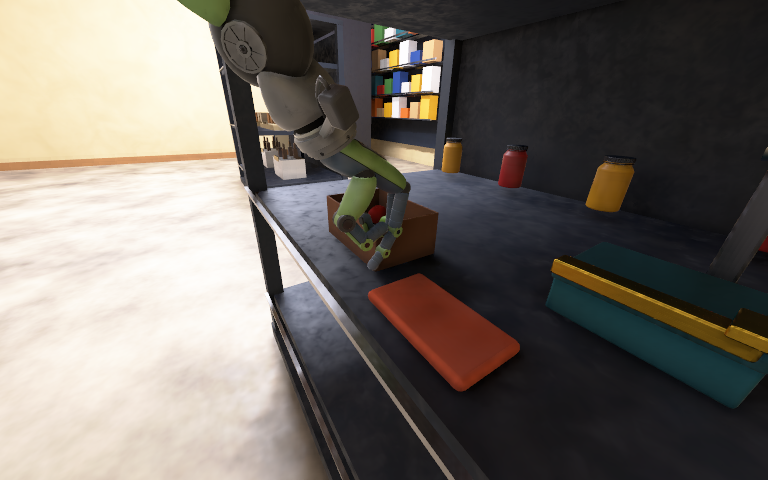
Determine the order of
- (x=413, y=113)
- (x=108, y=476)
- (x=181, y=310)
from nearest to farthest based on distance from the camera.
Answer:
(x=108, y=476), (x=181, y=310), (x=413, y=113)

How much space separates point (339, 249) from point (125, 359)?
1040 mm

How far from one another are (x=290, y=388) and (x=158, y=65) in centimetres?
540.8

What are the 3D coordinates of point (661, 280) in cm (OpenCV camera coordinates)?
(29.4, 4.3, 29.0)

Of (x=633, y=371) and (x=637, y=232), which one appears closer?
(x=633, y=371)

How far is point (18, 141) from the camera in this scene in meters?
3.64

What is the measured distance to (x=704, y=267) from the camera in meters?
0.45

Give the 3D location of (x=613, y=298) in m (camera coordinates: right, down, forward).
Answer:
(0.196, 0.050, 0.234)

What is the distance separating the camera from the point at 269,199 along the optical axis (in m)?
0.74

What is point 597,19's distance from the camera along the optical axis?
2.228 ft

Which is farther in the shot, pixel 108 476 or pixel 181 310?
pixel 181 310

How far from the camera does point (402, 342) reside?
28.8 cm

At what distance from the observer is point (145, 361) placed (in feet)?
3.13

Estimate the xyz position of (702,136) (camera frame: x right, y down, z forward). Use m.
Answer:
(0.673, -0.219, 0.578)

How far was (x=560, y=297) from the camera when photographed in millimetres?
327

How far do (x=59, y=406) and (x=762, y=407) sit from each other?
56.76 inches

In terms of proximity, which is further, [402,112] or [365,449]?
[402,112]

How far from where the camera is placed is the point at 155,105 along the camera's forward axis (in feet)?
13.87

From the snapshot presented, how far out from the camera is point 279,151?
2.67 metres

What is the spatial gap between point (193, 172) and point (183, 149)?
1.24m

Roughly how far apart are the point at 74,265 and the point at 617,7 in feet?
8.29

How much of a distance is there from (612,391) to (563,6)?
0.86 meters

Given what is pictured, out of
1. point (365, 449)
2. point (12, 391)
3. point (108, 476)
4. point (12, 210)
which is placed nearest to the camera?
point (365, 449)
